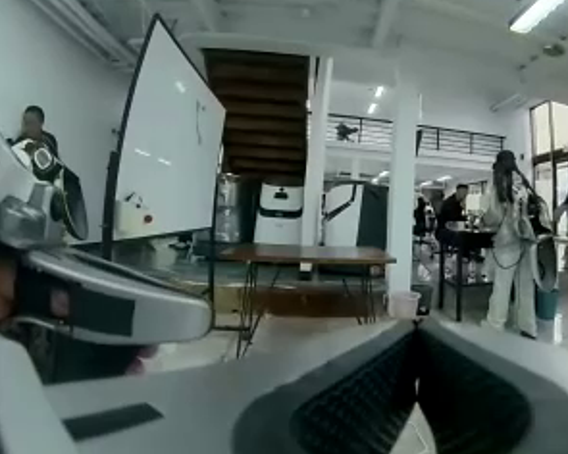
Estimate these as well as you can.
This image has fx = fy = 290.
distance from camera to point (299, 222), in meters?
3.734 meters.
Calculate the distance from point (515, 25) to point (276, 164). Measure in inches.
147.5 inches.
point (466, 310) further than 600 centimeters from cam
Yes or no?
No.
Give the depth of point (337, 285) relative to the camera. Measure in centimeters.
295.7 centimeters.
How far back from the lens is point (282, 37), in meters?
2.734 meters.
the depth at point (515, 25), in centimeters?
141.8 centimeters.
